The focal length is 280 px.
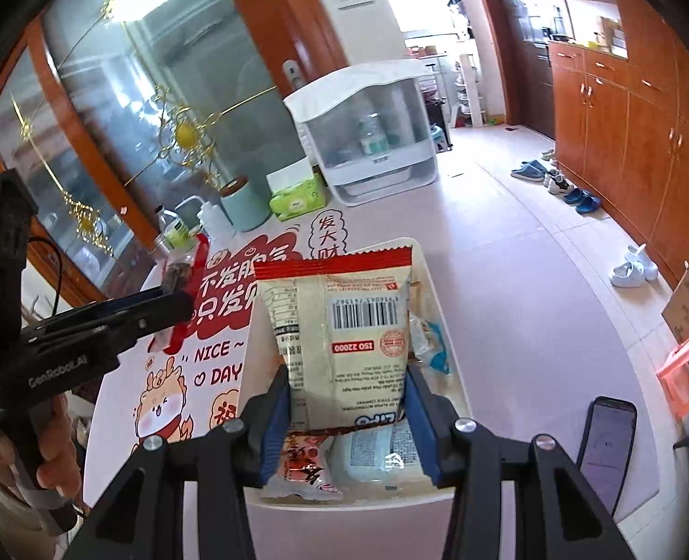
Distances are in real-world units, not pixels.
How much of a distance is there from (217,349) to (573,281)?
2.029ft

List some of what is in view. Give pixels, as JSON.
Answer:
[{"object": "phone", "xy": [607, 446]}]

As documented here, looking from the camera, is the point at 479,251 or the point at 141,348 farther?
the point at 141,348

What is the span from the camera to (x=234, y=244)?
0.73m

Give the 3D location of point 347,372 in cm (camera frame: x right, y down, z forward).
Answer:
(0.1, 3.6, 10.4)

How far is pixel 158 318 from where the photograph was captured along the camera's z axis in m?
0.13

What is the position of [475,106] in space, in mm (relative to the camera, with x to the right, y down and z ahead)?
(1389, -1896, 2358)

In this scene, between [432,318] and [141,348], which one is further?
[141,348]

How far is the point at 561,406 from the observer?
0.23m

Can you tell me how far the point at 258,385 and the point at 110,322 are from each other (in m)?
0.26

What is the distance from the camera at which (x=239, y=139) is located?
2.232 feet

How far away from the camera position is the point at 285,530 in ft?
0.76

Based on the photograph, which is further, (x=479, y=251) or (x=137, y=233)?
(x=137, y=233)

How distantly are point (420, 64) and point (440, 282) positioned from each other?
44.6cm

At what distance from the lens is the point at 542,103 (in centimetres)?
181.7

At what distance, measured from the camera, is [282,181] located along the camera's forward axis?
2.254 ft

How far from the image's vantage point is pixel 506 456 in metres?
0.06

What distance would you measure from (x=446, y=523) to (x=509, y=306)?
0.29m
